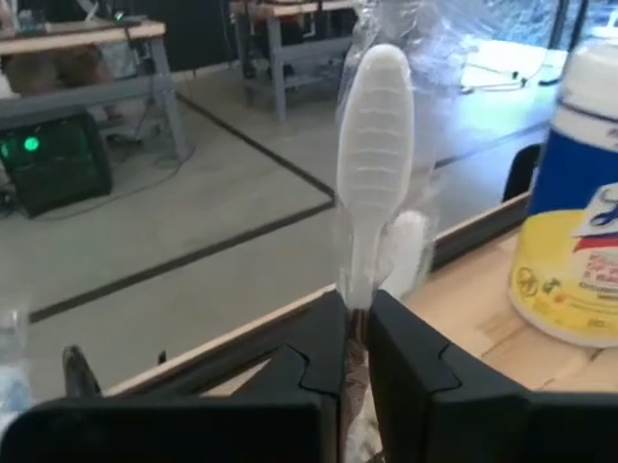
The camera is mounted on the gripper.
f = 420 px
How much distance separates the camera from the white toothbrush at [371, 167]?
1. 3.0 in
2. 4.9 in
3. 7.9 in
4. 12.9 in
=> 1.
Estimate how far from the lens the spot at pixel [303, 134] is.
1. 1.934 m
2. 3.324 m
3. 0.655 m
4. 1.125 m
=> 2.
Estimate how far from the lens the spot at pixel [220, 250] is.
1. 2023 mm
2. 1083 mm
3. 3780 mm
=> 1.
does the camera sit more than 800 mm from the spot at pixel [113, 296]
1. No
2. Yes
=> 2.
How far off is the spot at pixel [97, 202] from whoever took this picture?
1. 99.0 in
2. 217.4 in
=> 1.
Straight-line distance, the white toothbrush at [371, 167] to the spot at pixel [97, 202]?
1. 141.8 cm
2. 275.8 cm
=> 2.
